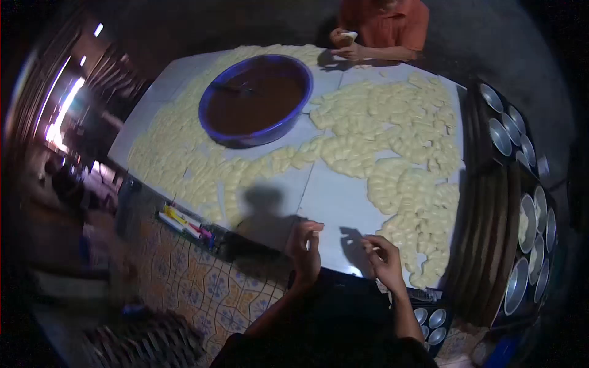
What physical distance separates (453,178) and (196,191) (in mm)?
951

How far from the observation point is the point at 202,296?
132.6 cm

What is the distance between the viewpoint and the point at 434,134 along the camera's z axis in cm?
55.3

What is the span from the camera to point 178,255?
149.9cm

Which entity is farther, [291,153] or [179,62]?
[179,62]

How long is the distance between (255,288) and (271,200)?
1.106m

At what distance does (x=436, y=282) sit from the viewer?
1.404 feet

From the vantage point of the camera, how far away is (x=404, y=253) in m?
0.474

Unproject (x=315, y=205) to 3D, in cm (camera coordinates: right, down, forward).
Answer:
(6.3, 6.2, 57.9)

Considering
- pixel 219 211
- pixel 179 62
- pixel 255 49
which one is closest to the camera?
pixel 219 211

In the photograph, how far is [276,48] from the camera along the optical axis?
0.831 metres

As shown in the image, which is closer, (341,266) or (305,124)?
(341,266)

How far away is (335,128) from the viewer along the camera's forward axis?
63.2 centimetres

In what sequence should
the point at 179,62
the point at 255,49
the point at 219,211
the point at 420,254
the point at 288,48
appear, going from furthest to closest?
the point at 179,62 > the point at 255,49 > the point at 288,48 > the point at 219,211 > the point at 420,254

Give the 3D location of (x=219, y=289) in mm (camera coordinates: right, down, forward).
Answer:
(-649, 900, 1351)

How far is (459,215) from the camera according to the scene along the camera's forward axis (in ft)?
1.532

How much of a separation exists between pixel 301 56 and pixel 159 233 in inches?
79.98

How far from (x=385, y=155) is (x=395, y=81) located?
403 mm

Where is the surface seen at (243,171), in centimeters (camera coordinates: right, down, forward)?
(-17.7, -4.9, 63.5)

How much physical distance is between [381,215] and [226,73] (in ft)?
2.510

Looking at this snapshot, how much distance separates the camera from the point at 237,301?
129.6cm

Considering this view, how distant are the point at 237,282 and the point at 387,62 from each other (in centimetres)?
181.4

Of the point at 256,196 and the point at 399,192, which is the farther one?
the point at 256,196
